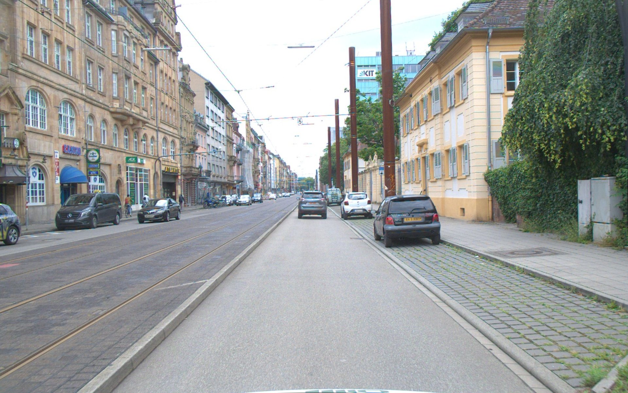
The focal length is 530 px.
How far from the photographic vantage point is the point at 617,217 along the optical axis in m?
11.6

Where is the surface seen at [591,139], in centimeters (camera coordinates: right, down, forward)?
(640, -122, 1239)

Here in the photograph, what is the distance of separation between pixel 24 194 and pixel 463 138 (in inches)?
945

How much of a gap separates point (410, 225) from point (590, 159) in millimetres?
4731

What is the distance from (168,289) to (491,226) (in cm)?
1339

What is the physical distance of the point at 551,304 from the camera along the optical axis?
6884 mm

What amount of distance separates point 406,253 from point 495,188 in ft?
30.0

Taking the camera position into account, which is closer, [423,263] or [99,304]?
[99,304]

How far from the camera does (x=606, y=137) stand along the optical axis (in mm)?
11235

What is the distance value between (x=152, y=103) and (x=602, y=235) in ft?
170

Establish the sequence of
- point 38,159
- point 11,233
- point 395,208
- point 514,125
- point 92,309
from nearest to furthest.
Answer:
point 92,309, point 514,125, point 395,208, point 11,233, point 38,159

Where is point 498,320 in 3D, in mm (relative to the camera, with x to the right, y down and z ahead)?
(2128, 1439, 6279)

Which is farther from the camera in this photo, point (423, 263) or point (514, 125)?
point (514, 125)

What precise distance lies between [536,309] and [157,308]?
476 centimetres

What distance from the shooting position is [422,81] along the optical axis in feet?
99.3

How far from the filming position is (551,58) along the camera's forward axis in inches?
515

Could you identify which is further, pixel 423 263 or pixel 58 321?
pixel 423 263

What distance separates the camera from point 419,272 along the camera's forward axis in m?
10.1

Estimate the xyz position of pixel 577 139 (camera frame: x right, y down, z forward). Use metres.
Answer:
(6.25, -1.24, 12.79)

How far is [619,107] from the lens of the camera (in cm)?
1116

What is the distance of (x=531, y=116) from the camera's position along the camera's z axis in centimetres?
1306

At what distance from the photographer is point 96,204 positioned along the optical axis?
28.8m

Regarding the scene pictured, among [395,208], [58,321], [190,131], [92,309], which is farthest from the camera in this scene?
[190,131]
